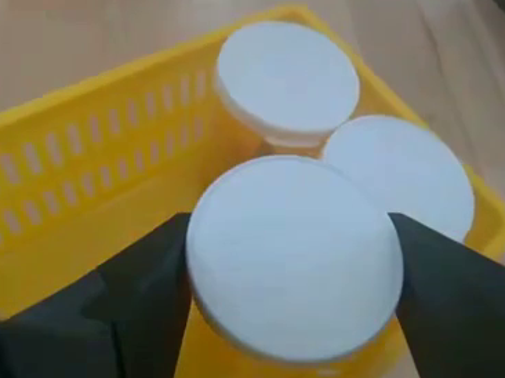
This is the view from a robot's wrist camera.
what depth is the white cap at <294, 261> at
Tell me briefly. The depth of the white cap at <294, 261> is 95 millimeters.
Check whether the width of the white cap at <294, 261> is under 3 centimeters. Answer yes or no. No.
